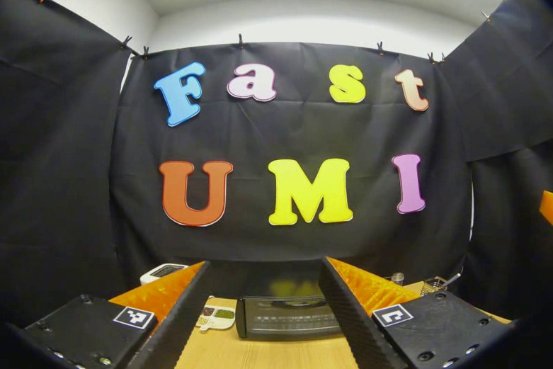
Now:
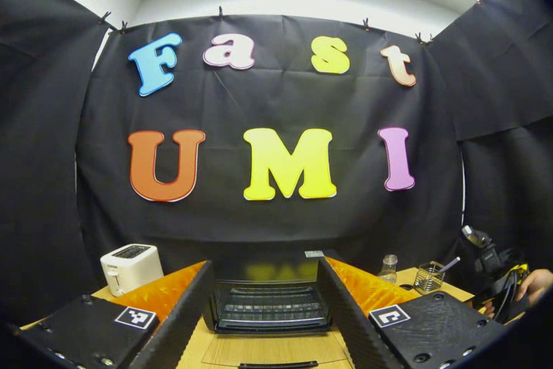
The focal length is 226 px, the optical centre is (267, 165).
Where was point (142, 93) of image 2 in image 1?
[170, 123]
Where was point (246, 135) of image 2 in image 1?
[270, 166]
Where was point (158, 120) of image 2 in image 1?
[187, 150]
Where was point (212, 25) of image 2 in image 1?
[233, 54]
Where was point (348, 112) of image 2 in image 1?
[364, 140]
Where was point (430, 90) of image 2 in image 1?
[441, 112]
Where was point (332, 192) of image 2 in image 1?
[349, 216]
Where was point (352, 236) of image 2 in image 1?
[367, 254]
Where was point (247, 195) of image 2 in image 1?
[272, 220]
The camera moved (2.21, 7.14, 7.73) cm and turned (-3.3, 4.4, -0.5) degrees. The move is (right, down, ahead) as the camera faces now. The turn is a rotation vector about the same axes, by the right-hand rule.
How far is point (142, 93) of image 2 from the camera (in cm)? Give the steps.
In image 1: (170, 123)
Lens distortion: too large to triangulate
Estimated depth ≈ 76.1 cm
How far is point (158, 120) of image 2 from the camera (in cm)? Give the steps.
In image 1: (187, 150)
Lens distortion: too large to triangulate
Estimated depth ≈ 76.4 cm
